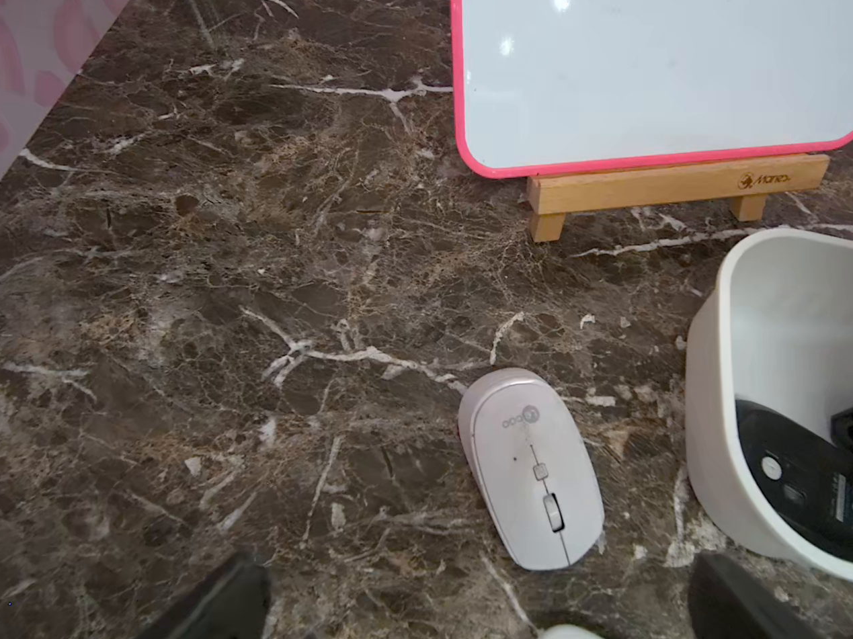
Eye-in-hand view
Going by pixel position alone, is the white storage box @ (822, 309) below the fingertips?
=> No
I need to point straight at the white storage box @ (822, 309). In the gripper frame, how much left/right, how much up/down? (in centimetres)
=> Right: 21.6cm and down: 3.4cm
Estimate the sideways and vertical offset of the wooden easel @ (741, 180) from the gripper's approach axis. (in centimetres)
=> Right: 16.4cm and up: 3.4cm
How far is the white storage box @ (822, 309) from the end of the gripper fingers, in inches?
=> 11.5in
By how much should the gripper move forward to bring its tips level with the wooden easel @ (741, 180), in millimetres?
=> 225mm
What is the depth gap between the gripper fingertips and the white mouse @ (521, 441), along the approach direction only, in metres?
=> 0.114m
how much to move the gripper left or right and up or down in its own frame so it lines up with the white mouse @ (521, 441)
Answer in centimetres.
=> Right: 2.2cm and down: 6.4cm
